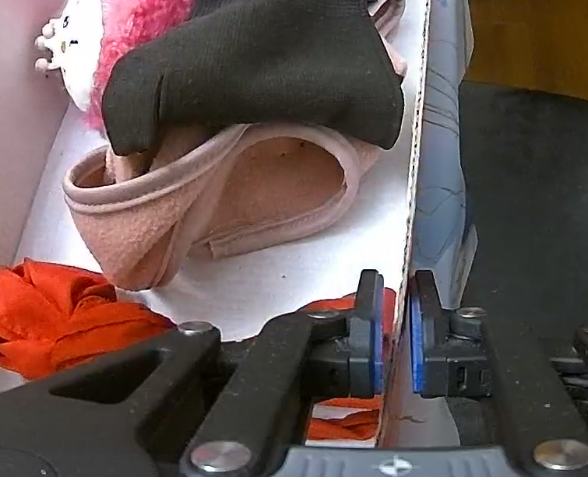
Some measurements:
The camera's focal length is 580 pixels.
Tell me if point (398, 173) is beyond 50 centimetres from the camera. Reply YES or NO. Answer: NO
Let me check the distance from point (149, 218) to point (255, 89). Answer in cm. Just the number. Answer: 5.8
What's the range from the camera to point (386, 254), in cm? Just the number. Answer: 23.5
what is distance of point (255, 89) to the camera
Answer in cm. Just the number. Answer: 19.0
